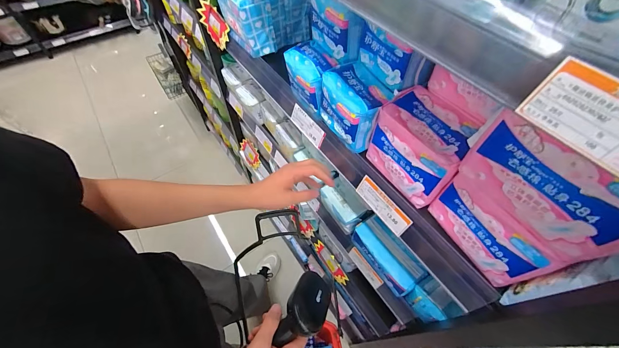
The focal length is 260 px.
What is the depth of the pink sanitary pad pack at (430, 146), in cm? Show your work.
Edge pixels: (443, 100), (392, 184)
Real size ≈ 14.1 cm
Size in pixels = sqrt((443 - 392)^2 + (184 - 100)^2) = 98 px
Distance = focal length * real size / size in pixels = 260 * 14.1 / 98 = 37.4 cm
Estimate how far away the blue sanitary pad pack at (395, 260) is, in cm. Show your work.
Edge pixels: (360, 222), (415, 285)
Real size ≈ 17.8 cm
Size in pixels = sqrt((415 - 360)^2 + (285 - 222)^2) = 84 px
Distance = focal length * real size / size in pixels = 260 * 17.8 / 84 = 55.1 cm
